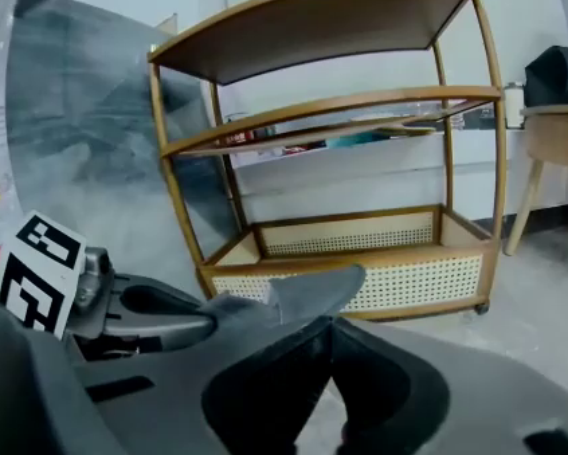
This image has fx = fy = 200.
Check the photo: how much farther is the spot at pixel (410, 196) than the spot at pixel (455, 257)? around 249 mm
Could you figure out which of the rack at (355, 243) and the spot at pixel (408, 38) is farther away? the rack at (355, 243)
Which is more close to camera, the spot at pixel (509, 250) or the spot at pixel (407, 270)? the spot at pixel (407, 270)
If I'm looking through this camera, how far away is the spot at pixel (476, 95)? around 178 mm
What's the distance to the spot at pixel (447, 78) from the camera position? around 477 mm
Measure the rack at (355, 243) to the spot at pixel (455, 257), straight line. around 360 mm
